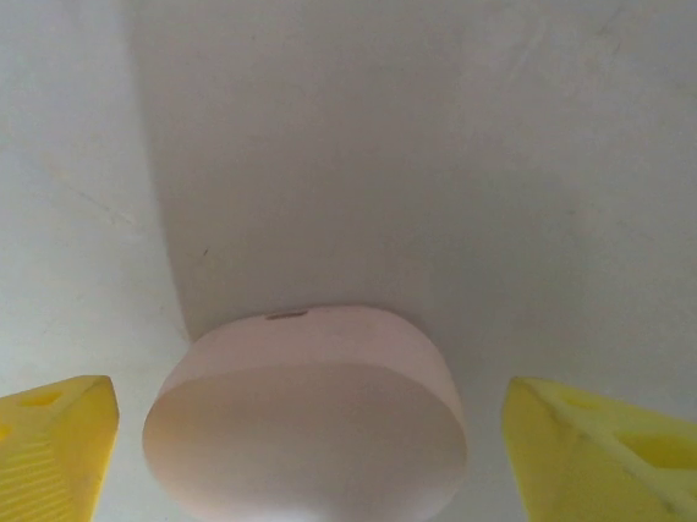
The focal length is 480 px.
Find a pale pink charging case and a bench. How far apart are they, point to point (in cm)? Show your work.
Pale pink charging case: pixel (306, 430), depth ≈ 7.9 cm
Bench: pixel (428, 119), depth ≈ 8.5 cm
Gap across the image ≈ 5.7 cm
Depth gap = 8.5 - 7.9 = 0.6 cm
Straight-line distance = sqrt(gap across the image^2 + depth gap^2) = sqrt(5.7^2 + 0.6^2) = 5.7 cm
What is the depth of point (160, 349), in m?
0.111
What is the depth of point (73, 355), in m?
0.115
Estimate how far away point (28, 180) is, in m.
0.100
